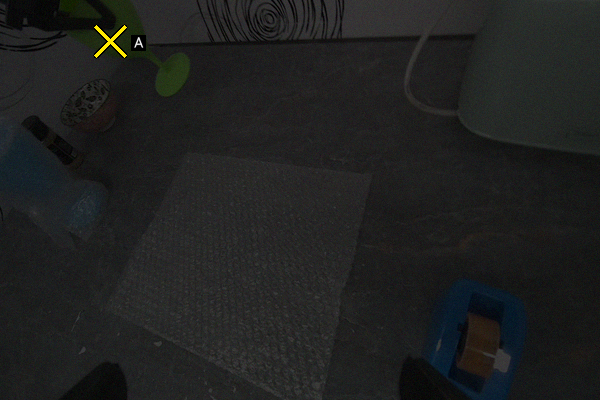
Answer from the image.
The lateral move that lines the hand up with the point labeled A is 8.2 inches left.
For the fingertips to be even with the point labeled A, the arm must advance 15.2 inches.
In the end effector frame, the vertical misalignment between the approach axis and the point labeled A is 3.7 inches up.
